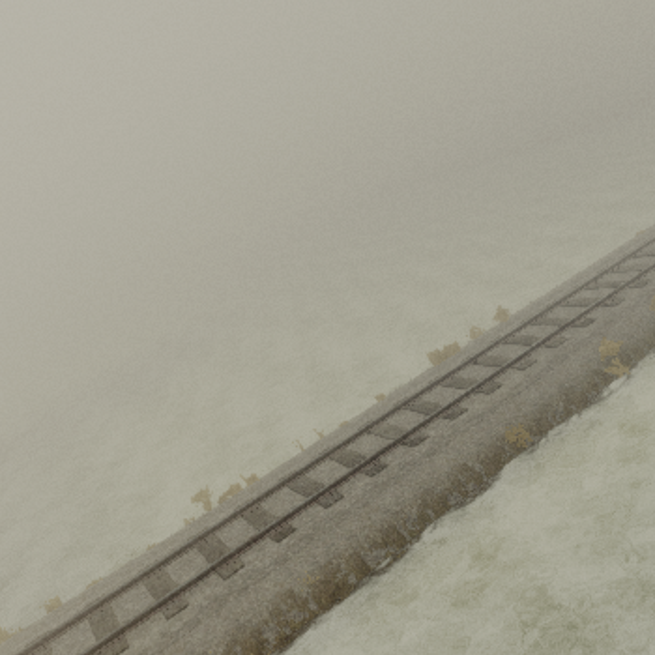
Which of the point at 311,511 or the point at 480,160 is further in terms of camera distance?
the point at 480,160

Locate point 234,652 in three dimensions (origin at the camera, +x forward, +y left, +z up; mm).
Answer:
(10808, 1774, -6203)

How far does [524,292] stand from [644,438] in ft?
45.6

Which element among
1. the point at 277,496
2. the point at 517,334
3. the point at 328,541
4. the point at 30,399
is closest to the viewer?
the point at 328,541

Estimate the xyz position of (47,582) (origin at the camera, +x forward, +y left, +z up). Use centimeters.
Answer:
(1701, 844, -771)

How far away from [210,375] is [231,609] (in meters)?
22.0

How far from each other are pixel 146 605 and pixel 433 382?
990 centimetres

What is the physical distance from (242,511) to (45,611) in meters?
6.49

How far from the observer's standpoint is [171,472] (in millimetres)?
22045

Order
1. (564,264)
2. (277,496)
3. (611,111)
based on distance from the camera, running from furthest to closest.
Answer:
1. (611,111)
2. (564,264)
3. (277,496)

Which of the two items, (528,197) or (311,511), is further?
(528,197)

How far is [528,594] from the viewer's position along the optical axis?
10893 mm

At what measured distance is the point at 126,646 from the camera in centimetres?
1132

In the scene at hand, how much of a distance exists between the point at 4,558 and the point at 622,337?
825 inches

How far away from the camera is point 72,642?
39.9 ft

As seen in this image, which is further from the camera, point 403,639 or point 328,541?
point 328,541

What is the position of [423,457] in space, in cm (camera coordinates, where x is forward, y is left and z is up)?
(1455, -233, -324)

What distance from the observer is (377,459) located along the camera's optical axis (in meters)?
14.9

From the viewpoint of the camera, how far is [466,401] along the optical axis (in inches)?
645

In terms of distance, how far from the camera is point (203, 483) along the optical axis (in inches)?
796
